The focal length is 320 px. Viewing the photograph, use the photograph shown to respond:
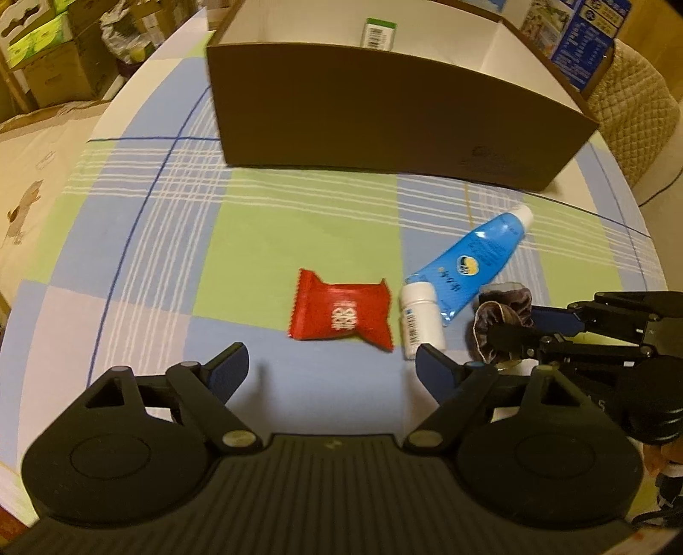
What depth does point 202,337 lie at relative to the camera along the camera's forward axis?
195mm

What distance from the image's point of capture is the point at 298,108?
20.6cm

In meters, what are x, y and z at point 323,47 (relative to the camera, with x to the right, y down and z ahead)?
(-0.006, -0.137, 0.161)

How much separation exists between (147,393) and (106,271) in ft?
0.575

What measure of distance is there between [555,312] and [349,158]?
206 mm

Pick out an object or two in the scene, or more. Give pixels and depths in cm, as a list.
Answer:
- checked tablecloth (170, 265): 21.4 cm
- scrunchie (505, 305): 18.9 cm
- green-and-white carton (379, 31): 24.1 cm
- red candy packet (341, 314): 19.2 cm
- large brown cardboard box (384, 119): 21.8 cm

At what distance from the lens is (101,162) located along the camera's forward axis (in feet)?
0.816

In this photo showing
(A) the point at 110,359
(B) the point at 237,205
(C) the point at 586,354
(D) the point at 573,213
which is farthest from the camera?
(D) the point at 573,213

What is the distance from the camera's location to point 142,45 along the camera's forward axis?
64.2 centimetres

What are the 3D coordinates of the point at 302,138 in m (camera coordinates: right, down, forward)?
(-0.024, -0.104, 0.234)

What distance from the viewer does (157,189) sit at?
0.793 feet

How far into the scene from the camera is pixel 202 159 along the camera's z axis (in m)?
0.261

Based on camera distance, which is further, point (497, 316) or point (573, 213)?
point (573, 213)

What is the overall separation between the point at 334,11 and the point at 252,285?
362 mm

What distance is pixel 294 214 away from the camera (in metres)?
0.246

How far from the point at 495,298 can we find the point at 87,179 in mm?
377

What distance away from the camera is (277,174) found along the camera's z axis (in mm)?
261

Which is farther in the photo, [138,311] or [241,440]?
[138,311]
